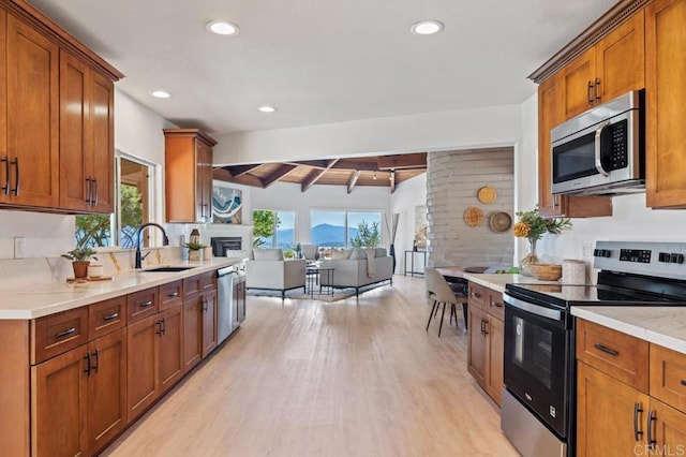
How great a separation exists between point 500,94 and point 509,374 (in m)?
2.56

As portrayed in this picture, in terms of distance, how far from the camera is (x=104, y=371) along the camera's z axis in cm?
217

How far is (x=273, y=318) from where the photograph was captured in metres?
5.77

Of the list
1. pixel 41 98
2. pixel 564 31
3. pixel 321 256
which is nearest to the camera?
pixel 41 98

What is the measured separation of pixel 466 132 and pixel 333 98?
4.66 feet

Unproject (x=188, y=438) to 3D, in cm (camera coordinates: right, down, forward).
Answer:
(-91, 123, 244)

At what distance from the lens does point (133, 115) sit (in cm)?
399

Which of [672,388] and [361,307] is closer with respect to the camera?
[672,388]

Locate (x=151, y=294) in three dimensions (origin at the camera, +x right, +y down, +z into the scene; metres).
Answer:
(-1.25, 0.43, 2.71)

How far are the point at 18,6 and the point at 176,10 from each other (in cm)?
74

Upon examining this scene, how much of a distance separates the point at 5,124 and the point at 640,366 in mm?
2884

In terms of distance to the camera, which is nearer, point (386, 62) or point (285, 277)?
point (386, 62)

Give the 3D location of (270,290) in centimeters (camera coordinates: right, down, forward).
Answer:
(-133, 113, 764)

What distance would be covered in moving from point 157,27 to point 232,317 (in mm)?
3001

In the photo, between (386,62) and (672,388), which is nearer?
(672,388)

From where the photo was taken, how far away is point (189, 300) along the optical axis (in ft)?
11.1

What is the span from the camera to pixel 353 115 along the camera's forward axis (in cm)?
449

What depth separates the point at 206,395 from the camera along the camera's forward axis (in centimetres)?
307

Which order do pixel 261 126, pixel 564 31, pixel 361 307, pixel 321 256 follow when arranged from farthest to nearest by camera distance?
pixel 321 256 → pixel 361 307 → pixel 261 126 → pixel 564 31

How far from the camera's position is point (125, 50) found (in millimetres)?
2918

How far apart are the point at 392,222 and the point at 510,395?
33.6 ft

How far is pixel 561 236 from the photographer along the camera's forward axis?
3.18 m

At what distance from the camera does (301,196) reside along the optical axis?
476 inches
